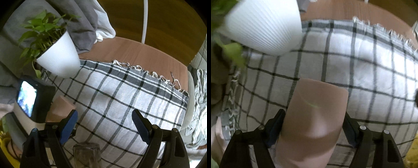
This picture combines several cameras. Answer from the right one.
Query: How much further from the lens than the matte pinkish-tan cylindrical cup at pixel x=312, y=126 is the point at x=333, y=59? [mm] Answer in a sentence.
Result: The depth gap between the matte pinkish-tan cylindrical cup at pixel x=312, y=126 and the farther point at x=333, y=59 is 87 mm.
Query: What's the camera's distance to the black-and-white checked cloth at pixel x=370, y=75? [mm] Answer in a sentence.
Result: The black-and-white checked cloth at pixel x=370, y=75 is at a depth of 144 mm.
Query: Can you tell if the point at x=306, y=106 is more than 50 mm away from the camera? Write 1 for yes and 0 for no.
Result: 1
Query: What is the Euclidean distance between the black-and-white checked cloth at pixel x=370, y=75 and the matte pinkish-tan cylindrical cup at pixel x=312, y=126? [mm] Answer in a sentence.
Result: Measured in 3D, the distance from the black-and-white checked cloth at pixel x=370, y=75 to the matte pinkish-tan cylindrical cup at pixel x=312, y=126 is 141 mm.
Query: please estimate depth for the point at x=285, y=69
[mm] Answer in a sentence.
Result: The point at x=285, y=69 appears at a camera distance of 174 mm.
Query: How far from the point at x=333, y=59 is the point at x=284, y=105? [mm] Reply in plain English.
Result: Straight-line distance, the point at x=284, y=105 to the point at x=333, y=59: 129 mm.
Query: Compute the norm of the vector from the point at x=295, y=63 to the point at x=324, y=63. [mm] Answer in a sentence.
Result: The estimated distance from the point at x=324, y=63 to the point at x=295, y=63 is 57 mm.
